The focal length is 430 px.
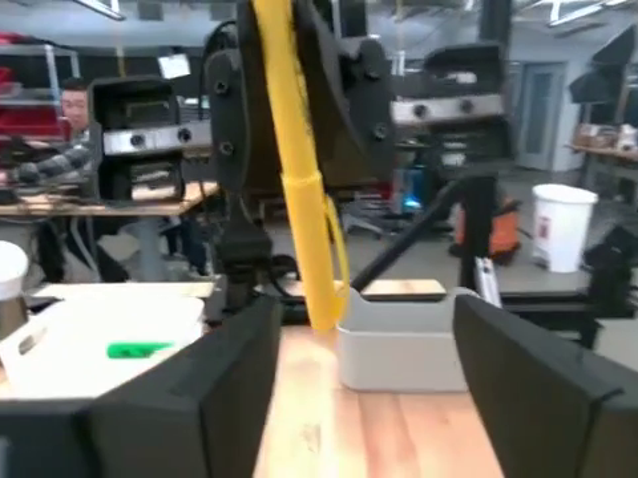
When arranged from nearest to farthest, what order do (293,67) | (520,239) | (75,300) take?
(293,67) → (75,300) → (520,239)

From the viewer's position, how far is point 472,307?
9.5cm

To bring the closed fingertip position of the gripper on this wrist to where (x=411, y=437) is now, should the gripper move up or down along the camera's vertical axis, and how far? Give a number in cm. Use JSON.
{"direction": "down", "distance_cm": 18.6}

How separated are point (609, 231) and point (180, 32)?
4.234m

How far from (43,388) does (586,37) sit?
5249 millimetres

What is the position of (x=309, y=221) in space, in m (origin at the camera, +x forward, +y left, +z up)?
(0.136, 0.003, 0.006)

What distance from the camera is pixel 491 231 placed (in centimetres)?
64.0

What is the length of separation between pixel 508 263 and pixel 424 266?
67.1 cm

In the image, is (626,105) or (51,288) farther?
(626,105)

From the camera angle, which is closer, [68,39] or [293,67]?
[293,67]

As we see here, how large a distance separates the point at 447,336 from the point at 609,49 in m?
4.759

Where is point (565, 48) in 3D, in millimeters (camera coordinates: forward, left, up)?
(4296, -2516, 1946)

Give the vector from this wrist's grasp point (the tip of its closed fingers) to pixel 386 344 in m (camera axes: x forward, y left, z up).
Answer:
(0.380, -0.063, -0.100)

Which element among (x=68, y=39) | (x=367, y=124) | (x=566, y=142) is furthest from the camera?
(x=566, y=142)

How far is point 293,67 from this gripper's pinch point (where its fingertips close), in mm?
73

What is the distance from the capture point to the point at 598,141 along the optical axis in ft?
13.654

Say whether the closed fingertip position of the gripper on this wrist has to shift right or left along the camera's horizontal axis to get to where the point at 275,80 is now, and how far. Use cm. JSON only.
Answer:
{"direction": "left", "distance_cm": 2.6}

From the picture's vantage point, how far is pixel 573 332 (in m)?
0.685

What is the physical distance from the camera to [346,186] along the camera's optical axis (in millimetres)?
167

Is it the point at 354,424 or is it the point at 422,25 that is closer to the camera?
the point at 354,424

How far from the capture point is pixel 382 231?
155.65 inches

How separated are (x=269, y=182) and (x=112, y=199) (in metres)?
0.086

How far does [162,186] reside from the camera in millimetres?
201

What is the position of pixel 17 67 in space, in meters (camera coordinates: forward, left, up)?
(3.623, 2.490, 1.426)

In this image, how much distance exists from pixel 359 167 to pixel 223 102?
0.187 feet

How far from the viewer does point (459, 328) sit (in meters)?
0.102

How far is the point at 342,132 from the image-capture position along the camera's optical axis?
146 mm
